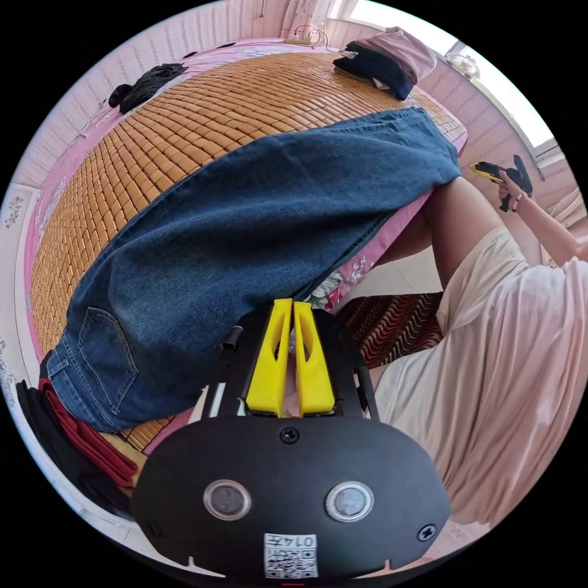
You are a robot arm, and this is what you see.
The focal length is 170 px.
closest to cam between the surface at (345, 449) and the surface at (399, 350)?
The nearer one is the surface at (345, 449).
Can you measure the surface at (441, 241) to the surface at (439, 256) in cm?
My estimate is 3.8 cm.
Estimate the distance from the camera to the surface at (332, 290). Report lengths in cm.
That's 25.3 cm.
For this image, is the surface at (441, 241) less than 10 cm away from the camera? Write 1 for yes and 0 for no.
0
i need the depth for the surface at (424, 297)
Report lengths in cm.
35.1 cm or so.
farther from camera: the surface at (368, 247) than the surface at (439, 256)? Write 1 for yes and 0 for no.
0
If you measured straight from the surface at (332, 290) to the surface at (399, 350) with a ruler, what would you get in cm?
It's about 23.1 cm.
